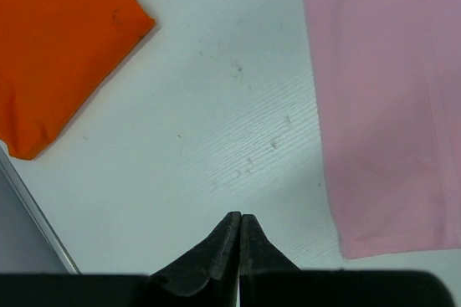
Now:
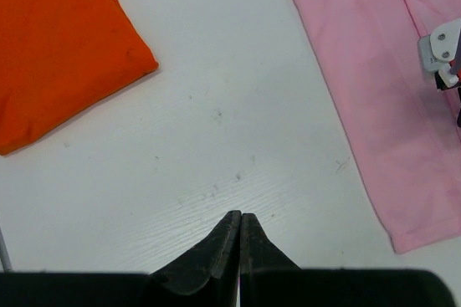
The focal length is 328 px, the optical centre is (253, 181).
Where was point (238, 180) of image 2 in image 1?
[274, 148]
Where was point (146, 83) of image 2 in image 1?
[147, 46]
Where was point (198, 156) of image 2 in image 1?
[224, 128]
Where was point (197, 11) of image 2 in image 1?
out of view
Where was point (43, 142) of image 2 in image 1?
[63, 139]
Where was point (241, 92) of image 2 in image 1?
[261, 34]
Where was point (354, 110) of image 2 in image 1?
[415, 29]
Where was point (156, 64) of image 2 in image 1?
[151, 22]
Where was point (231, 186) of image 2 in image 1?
[266, 157]
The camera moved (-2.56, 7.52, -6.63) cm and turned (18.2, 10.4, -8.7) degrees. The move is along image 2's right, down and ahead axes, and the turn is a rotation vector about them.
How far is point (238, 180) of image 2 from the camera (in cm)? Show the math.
In image 1: (274, 148)
Lens distortion: small
With the camera's turn undone = (274, 148) rotated by (-18.2, -10.4, 8.7) degrees = (211, 252)
Shift in y = 252 - 180 = 72 px
Pixels from centre = 252 - 181 = 71 px
Depth = (focal length · move down - pixels from centre · move ahead) / shift = (328 · 7.52 - 71 · (-6.63)) / 72 = (2466.56 - (-470.73)) / 72 = 2937.29 / 72 = 40.8 cm
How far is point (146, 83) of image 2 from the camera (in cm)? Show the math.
In image 1: (147, 46)
Lens distortion: small
With the camera's turn undone = (147, 46) rotated by (-18.2, -10.4, 8.7) degrees = (103, 133)
Shift in y = 133 - 83 = 50 px
Pixels from centre = 133 - 181 = -48 px
Depth = (focal length · move down - pixels from centre · move ahead) / shift = (328 · 7.52 - (-48) · (-6.63)) / 50 = (2466.56 - 318.24) / 50 = 2148.32 / 50 = 43.0 cm
